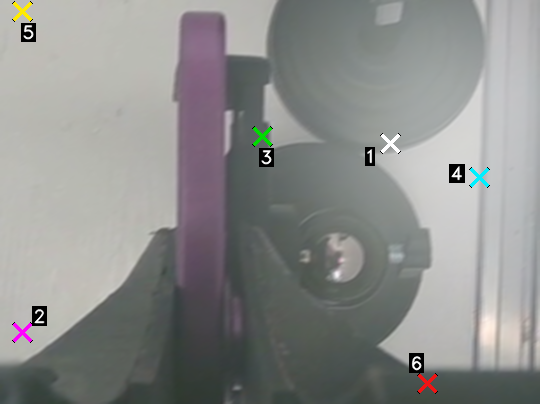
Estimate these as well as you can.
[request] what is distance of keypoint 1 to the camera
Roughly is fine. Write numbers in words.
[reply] Fourteen inches.
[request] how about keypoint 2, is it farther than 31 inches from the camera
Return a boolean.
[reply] False
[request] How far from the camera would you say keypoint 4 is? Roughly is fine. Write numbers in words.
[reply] Fifteen inches.
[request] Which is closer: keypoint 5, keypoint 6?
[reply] Keypoint 6.
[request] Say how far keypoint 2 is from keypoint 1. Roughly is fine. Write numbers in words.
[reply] Nine inches.
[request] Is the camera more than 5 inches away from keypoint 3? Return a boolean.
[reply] True
